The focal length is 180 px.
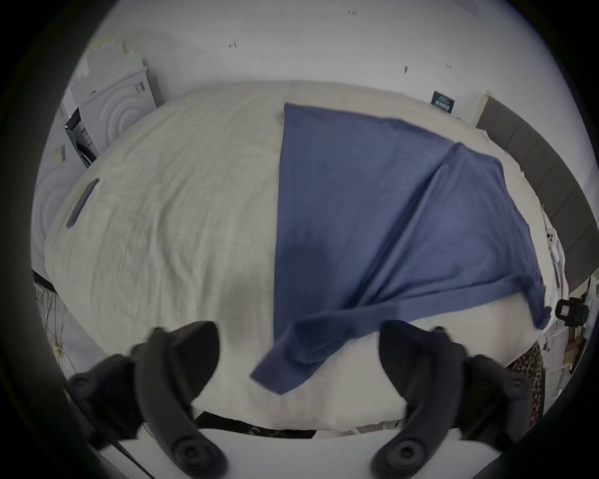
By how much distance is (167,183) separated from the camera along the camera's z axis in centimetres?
22.1

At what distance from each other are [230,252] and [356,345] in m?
0.145

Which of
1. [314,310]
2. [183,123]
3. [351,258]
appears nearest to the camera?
[314,310]

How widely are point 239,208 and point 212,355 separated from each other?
0.507 ft

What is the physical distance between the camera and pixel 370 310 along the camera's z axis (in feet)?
0.446

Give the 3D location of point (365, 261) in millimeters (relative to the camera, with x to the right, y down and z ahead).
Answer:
(62, 21, 160)

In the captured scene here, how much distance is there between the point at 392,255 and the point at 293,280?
0.100 metres

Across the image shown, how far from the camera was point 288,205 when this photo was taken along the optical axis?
0.196m

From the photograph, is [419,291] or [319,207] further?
[319,207]

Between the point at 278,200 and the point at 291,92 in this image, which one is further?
the point at 291,92

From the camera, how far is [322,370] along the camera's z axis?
0.392ft

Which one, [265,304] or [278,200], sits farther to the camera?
[278,200]

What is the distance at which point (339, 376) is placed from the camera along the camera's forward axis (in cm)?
11.6

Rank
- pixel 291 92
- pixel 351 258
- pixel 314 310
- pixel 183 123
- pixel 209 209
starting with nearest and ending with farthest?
pixel 314 310, pixel 351 258, pixel 209 209, pixel 183 123, pixel 291 92

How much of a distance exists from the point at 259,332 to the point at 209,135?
0.364 metres

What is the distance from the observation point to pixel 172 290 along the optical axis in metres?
0.142

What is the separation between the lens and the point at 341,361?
4.82 inches

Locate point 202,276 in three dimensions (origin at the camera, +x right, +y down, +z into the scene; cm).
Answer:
(-9.4, 3.5, 15.2)

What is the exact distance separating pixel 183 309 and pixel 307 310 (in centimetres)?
11.5

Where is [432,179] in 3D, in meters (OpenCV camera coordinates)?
(0.218, -0.099, 0.226)

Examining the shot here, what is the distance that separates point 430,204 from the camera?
7.99 inches

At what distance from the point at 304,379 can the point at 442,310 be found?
0.154 metres

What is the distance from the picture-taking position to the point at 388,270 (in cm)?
15.5
